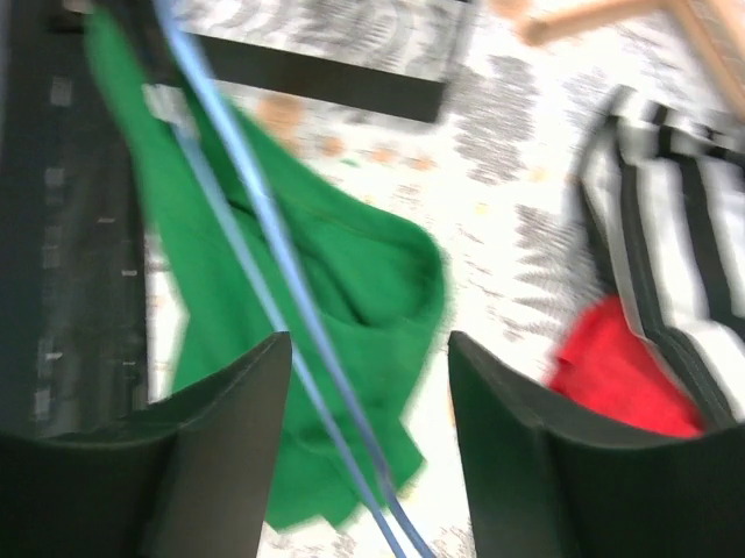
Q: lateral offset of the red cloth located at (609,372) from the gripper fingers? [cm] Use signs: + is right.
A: 15.5
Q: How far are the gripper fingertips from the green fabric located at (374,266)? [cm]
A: 14.7
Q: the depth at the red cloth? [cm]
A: 29.6
